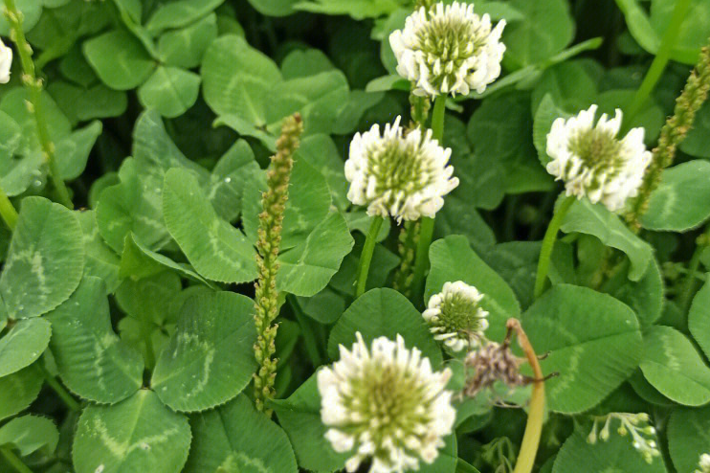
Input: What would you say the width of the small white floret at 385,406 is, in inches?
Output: 0.8
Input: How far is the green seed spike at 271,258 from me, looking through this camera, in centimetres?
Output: 22.7
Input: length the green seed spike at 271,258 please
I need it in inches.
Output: 1.8
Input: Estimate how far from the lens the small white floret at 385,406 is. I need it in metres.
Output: 0.199
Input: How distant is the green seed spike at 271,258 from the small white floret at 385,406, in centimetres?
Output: 3.7
